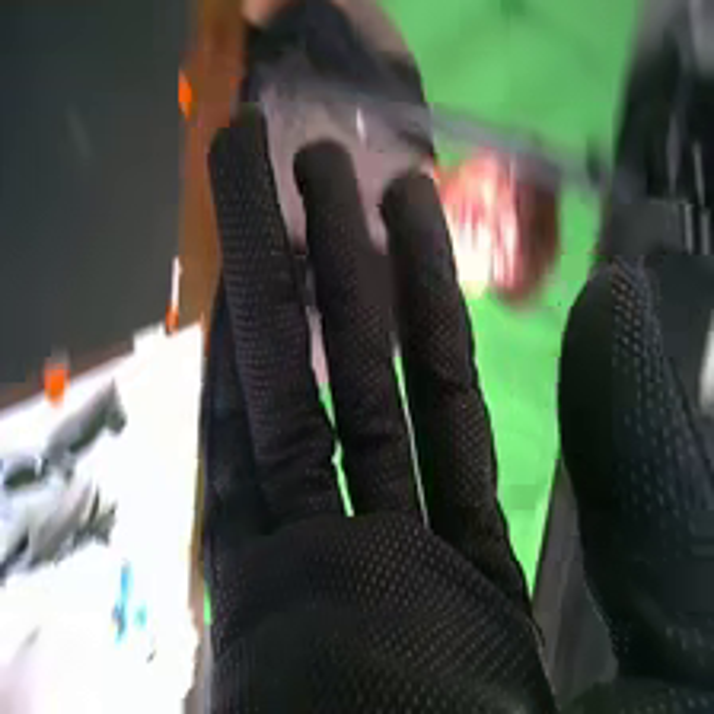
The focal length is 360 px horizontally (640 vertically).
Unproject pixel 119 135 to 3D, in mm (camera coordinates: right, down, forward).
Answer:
(-161, -82, 238)

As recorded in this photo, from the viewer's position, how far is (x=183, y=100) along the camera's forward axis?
31.1 cm

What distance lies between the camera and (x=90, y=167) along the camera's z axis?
8.55 inches

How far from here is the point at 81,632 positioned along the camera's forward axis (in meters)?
0.26

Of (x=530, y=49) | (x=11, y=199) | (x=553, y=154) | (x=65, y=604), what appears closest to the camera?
(x=11, y=199)

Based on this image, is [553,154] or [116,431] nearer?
[116,431]

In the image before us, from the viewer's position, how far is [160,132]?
285 millimetres

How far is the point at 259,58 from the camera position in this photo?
44.5cm

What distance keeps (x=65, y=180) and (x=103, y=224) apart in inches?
1.39

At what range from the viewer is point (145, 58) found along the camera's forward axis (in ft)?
0.83

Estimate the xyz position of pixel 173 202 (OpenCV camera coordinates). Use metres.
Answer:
(-0.165, -0.076, 0.316)

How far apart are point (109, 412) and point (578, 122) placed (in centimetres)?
148.2

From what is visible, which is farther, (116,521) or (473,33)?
(473,33)

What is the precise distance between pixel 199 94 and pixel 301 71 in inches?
5.78

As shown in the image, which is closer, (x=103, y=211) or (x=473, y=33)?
(x=103, y=211)

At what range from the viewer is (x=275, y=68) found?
44.7 cm

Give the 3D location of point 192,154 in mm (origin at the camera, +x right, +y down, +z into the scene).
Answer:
(-159, -107, 340)

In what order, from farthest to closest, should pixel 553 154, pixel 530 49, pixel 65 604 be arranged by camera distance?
pixel 530 49
pixel 553 154
pixel 65 604

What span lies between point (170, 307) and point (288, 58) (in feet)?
0.76

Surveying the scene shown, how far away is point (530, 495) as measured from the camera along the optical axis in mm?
1442

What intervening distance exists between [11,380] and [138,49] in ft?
0.47

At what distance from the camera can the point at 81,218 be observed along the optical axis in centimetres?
21.5

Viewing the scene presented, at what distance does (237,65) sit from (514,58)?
3.852 feet
